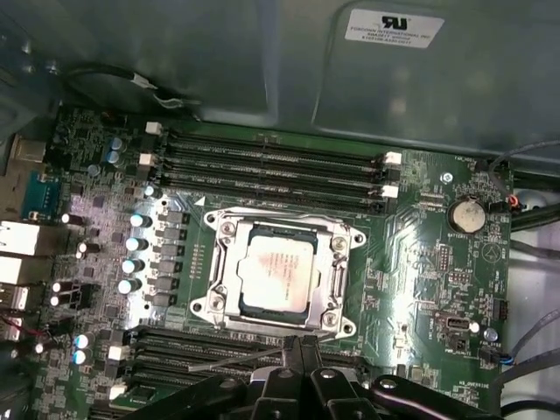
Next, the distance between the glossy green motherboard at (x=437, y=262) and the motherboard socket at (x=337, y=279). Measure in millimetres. Estimated: 66 millimetres.
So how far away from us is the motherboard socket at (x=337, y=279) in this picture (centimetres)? Roughly 21.1 centimetres from the viewpoint.
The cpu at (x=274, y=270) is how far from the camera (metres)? I'd say 0.212 metres.
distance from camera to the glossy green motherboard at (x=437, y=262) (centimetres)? About 21.9 centimetres from the camera.
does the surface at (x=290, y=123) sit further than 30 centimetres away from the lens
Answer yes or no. no
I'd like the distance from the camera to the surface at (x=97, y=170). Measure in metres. Around 0.227 metres.
